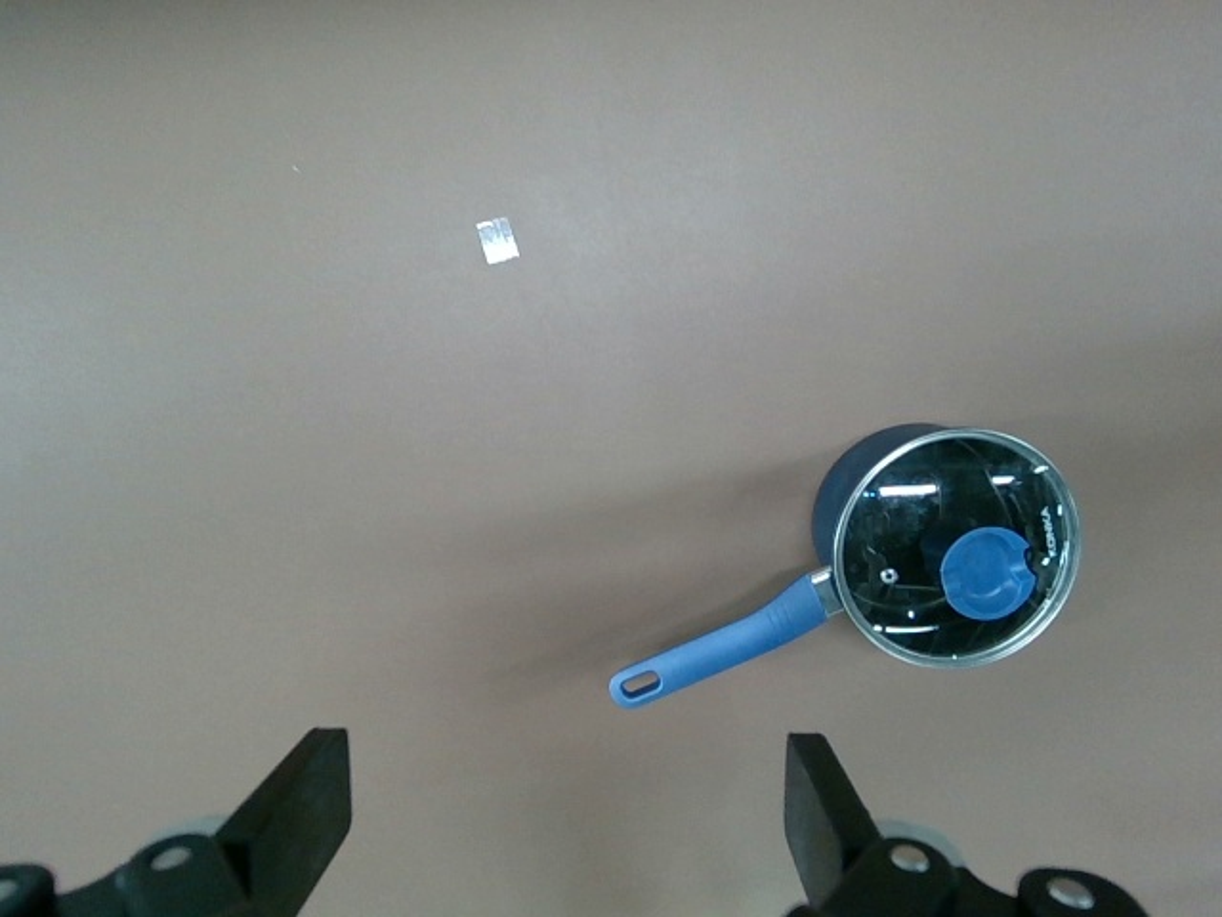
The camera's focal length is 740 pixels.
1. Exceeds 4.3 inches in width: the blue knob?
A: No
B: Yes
A
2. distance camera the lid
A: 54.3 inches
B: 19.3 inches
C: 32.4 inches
B
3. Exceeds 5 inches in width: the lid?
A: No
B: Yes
B
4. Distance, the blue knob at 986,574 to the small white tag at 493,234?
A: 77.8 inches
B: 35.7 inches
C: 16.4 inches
C
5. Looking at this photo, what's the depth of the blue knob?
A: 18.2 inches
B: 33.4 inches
A
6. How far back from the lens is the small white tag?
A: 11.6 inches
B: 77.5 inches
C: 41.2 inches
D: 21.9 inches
D
